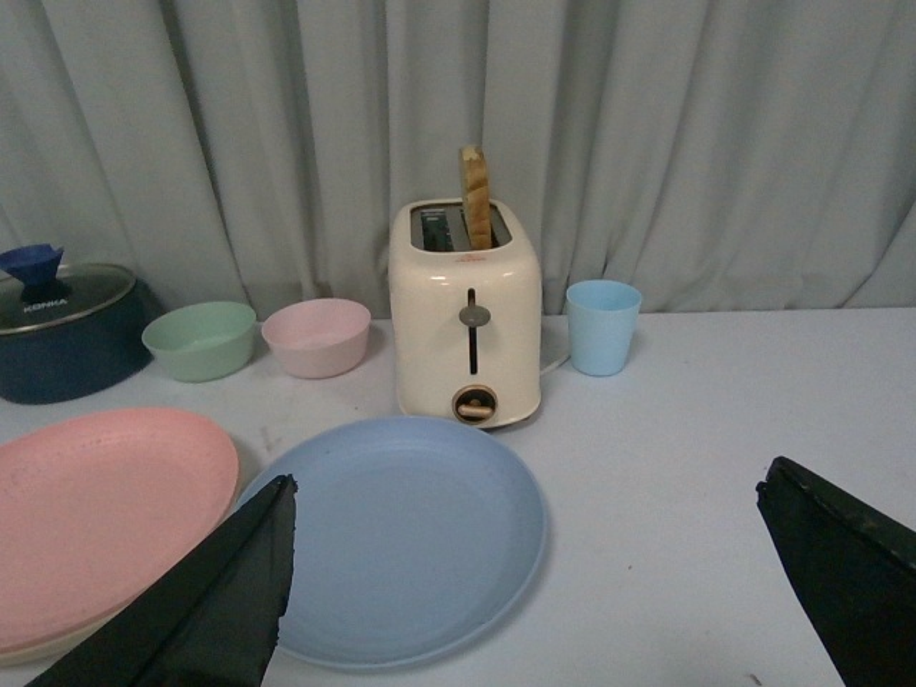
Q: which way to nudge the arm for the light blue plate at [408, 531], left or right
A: left
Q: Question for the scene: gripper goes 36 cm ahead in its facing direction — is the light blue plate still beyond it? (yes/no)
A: no
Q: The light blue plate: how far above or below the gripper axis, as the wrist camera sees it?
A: down: 26.7 cm
